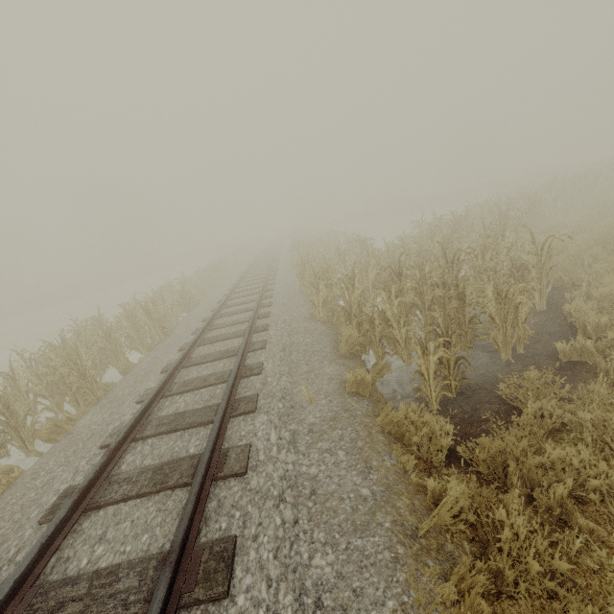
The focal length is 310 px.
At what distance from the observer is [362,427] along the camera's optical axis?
14.0 feet

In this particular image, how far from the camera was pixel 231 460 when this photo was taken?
3.81 metres

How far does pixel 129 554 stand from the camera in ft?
9.82

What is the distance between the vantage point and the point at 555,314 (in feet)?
23.0

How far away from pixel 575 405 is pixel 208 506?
4.78m

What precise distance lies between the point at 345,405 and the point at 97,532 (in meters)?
3.34

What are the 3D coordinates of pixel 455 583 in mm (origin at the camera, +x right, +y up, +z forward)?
(1177, -2198, 2438)

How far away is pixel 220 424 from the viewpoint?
171 inches

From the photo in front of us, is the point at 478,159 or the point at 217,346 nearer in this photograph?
the point at 217,346

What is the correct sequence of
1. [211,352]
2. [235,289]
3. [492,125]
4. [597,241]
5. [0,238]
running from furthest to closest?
1. [492,125]
2. [0,238]
3. [235,289]
4. [597,241]
5. [211,352]

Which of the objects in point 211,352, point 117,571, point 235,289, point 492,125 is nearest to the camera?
point 117,571

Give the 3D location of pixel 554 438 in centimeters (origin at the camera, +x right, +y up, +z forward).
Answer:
(317, -168, 392)

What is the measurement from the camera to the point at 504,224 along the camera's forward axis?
9477mm

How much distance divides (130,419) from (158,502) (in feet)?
6.22

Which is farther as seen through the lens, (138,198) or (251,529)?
(138,198)

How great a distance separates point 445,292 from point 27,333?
1239 inches

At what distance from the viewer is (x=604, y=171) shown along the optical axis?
21031 mm

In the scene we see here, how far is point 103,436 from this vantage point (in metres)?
5.14

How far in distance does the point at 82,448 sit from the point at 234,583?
4161 mm

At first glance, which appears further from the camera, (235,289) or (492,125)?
(492,125)

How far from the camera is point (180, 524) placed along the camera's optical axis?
9.53 feet
